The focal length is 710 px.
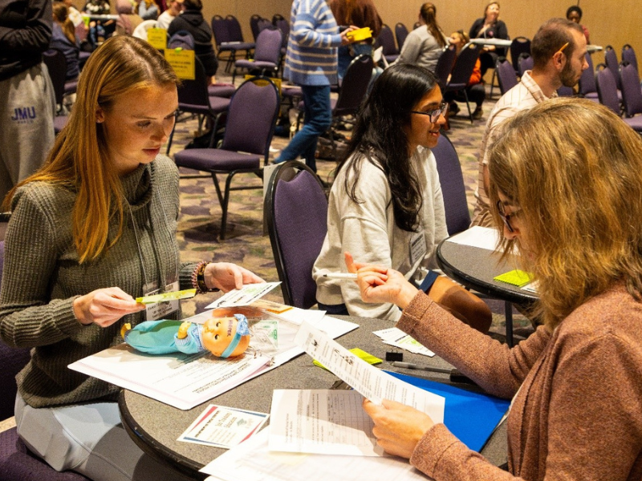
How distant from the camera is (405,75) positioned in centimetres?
242

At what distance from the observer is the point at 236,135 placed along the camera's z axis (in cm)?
511

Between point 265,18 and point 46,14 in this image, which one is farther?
point 265,18

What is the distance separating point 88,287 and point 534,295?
1.23 meters

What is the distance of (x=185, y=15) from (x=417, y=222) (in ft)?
17.7

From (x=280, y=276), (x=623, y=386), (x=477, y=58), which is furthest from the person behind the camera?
(x=477, y=58)

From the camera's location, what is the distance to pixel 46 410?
1582 mm

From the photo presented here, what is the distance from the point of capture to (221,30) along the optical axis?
13086 millimetres

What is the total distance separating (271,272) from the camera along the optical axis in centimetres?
429

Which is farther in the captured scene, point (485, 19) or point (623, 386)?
point (485, 19)

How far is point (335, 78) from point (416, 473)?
5146 mm

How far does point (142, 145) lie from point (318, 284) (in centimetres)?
92

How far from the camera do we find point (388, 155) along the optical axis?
2.36 m

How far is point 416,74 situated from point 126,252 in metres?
1.24

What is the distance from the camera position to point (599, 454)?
0.97 meters

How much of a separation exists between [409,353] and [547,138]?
0.70 metres

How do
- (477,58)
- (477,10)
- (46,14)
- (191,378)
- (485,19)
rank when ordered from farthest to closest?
(477,10), (485,19), (477,58), (46,14), (191,378)

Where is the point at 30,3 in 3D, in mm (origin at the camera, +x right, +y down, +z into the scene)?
(-1490, -1215, 3663)

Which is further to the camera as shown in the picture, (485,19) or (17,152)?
(485,19)

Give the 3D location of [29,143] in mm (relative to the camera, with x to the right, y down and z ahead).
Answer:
(-1547, -513, 3793)

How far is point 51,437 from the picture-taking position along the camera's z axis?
153 cm

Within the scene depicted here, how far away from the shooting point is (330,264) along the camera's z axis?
238 cm

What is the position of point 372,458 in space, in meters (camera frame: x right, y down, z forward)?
(0.09, 0.36, 1.19)
